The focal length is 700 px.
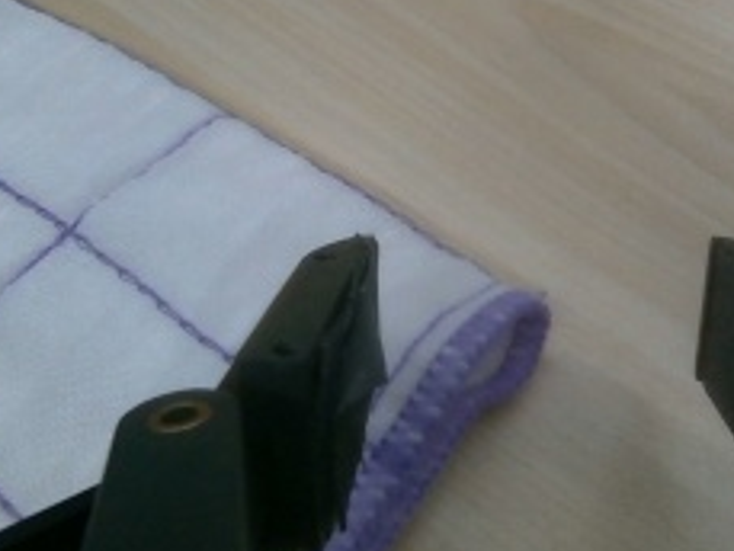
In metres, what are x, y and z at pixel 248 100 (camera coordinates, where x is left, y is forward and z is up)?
(0.029, 0.182, 0.045)

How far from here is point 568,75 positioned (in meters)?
0.17

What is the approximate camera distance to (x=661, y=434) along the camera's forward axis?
130mm

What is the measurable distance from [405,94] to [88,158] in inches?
2.95

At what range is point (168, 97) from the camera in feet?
0.56

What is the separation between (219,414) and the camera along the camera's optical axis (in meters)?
0.07

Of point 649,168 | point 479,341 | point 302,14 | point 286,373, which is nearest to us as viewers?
point 286,373

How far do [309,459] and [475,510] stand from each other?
0.234 ft

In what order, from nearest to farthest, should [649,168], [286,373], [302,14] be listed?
[286,373] → [649,168] → [302,14]

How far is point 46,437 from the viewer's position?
5.68 inches

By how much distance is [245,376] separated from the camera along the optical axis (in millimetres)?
71

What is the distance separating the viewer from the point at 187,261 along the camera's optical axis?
5.95 inches

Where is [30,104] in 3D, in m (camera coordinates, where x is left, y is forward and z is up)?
(0.080, 0.180, 0.042)

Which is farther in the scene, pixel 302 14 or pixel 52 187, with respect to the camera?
pixel 302 14

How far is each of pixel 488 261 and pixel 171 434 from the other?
0.10 metres

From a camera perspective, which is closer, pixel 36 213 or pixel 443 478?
pixel 443 478

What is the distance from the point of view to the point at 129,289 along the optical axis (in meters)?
0.15

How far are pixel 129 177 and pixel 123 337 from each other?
3.7cm

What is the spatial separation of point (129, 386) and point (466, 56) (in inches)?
4.30

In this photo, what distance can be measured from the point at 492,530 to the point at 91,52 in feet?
0.48

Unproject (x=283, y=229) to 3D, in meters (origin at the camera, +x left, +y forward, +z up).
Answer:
(0.016, 0.148, 0.010)

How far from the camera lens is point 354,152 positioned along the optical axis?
17.0cm

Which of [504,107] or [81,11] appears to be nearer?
[504,107]
